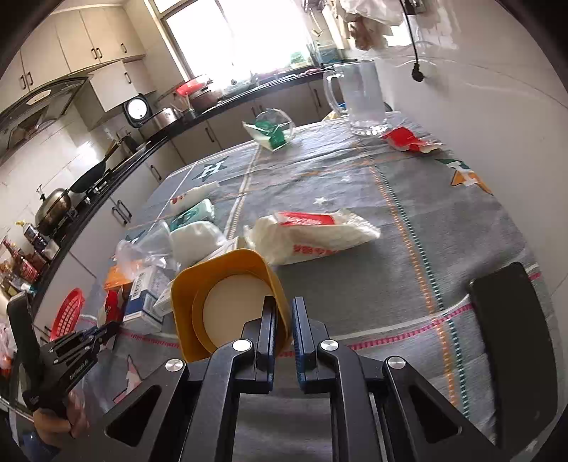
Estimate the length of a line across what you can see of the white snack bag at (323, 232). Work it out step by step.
Real span ≈ 11.7 cm
Edges: (252, 242), (376, 226)
Span in pixels = sqrt((376 - 252)^2 + (242 - 226)^2) = 125 px
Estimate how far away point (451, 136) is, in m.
0.372
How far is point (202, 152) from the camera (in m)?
1.496
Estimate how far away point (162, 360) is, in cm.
17.9
